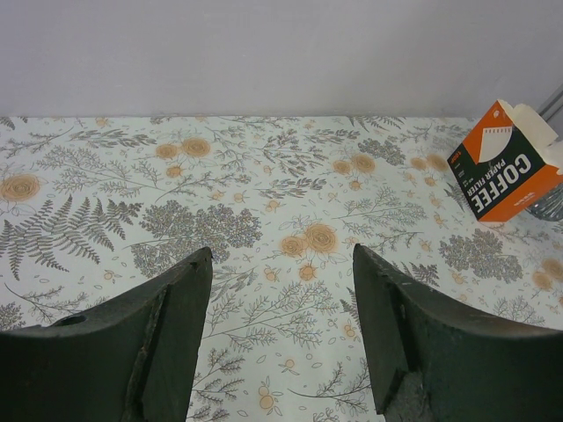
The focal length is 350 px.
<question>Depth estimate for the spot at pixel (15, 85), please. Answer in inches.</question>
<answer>About 16.8 in from the camera.</answer>
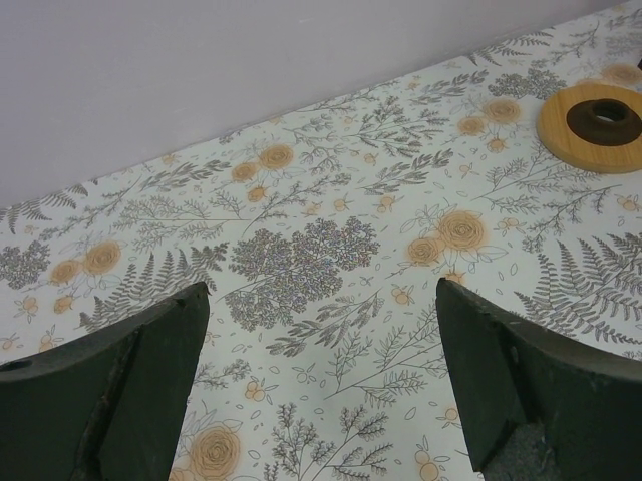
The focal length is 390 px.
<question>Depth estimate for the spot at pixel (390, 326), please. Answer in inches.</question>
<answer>About 12.9 in from the camera.</answer>
